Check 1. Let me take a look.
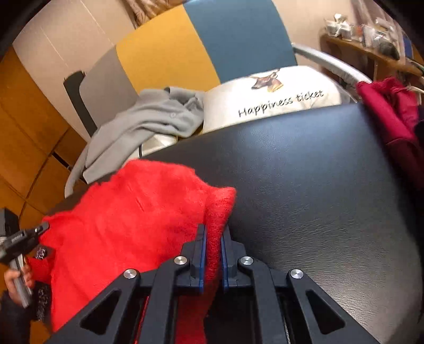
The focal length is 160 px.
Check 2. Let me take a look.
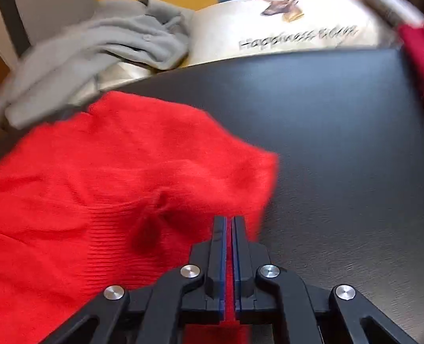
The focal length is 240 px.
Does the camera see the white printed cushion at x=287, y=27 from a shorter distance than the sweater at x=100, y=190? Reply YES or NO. NO
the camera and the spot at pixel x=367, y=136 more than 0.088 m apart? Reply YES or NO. YES
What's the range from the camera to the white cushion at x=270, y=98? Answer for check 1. 0.381 m
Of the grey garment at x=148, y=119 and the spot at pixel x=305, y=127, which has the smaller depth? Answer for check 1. the spot at pixel x=305, y=127
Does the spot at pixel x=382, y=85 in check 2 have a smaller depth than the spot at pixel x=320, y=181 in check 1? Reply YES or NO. NO
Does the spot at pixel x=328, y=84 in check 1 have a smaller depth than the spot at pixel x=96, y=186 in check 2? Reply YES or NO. NO
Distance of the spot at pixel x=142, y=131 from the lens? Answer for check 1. 0.525 m
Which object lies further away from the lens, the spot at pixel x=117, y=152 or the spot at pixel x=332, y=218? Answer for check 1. the spot at pixel x=117, y=152
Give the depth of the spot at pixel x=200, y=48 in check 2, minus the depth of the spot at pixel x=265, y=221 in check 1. 0.352 m
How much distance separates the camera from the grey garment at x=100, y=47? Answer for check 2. 0.511 m
